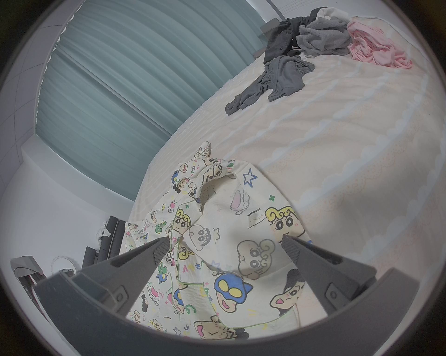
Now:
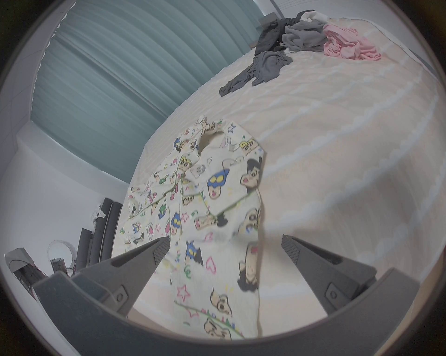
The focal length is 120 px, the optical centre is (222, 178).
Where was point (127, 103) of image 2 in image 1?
[130, 121]
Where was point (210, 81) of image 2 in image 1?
[214, 95]
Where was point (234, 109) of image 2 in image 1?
[249, 137]
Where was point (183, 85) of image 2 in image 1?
[187, 101]
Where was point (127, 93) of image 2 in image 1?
[129, 111]
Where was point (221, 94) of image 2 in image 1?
[228, 113]
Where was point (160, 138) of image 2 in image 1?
[162, 162]
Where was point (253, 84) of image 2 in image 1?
[270, 99]
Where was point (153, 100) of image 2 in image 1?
[156, 118]
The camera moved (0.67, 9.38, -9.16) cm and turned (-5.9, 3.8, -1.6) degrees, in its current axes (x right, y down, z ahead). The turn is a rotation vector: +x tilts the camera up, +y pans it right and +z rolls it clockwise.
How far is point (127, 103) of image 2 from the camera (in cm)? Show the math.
In image 1: (130, 121)
Lens distortion: too large to triangulate
Estimated depth: about 108.9 cm
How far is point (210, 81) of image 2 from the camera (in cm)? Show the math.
In image 1: (214, 95)
Lens distortion: too large to triangulate
Estimated depth: about 82.5 cm
